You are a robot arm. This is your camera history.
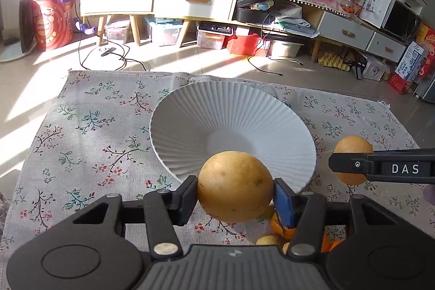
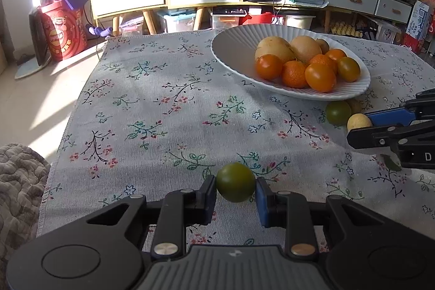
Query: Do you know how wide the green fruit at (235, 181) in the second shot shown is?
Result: 2.0 centimeters
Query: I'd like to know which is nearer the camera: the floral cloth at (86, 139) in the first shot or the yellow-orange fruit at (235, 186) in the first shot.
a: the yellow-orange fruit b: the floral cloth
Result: a: the yellow-orange fruit
